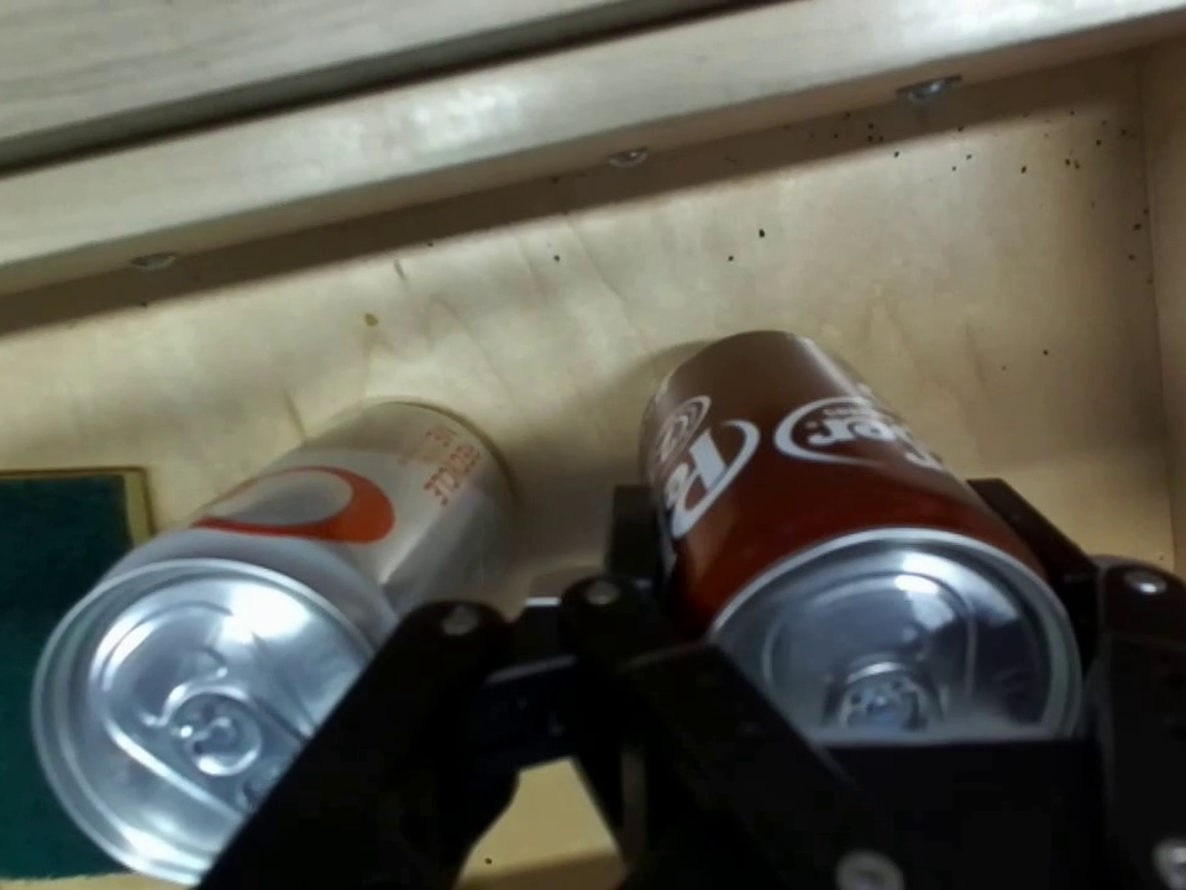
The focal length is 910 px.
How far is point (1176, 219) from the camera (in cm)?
20.8
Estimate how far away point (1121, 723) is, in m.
0.091
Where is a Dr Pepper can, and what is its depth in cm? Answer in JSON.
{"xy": [853, 576], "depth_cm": 12.3}
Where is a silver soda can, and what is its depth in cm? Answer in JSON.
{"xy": [210, 650], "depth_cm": 13.2}
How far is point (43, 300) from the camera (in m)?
0.228
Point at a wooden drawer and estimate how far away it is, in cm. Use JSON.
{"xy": [1095, 245], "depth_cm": 22.4}
